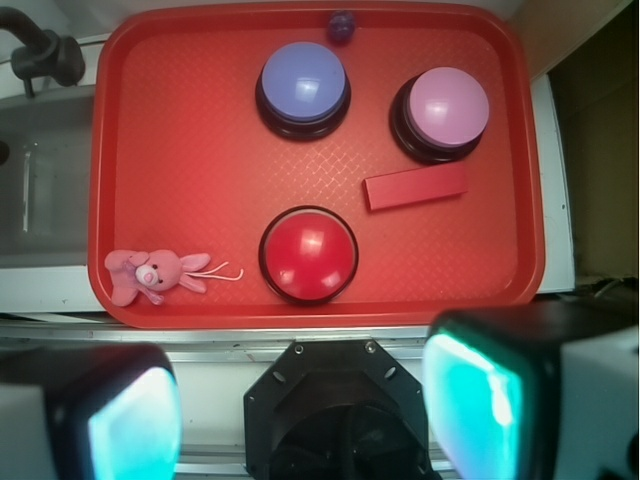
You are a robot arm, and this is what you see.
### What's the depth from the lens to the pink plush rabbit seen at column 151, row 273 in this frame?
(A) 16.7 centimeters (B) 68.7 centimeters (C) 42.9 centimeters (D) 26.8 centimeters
D

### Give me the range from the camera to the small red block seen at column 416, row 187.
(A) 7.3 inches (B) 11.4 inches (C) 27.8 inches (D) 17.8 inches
B

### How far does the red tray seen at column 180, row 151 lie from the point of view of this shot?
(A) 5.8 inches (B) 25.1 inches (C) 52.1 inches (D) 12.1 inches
D

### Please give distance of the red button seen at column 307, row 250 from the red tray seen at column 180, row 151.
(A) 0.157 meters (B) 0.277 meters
A

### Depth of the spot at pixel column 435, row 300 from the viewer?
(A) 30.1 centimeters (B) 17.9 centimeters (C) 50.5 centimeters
A

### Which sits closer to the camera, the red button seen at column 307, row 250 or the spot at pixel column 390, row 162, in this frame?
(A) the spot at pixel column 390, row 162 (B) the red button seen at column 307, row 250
B

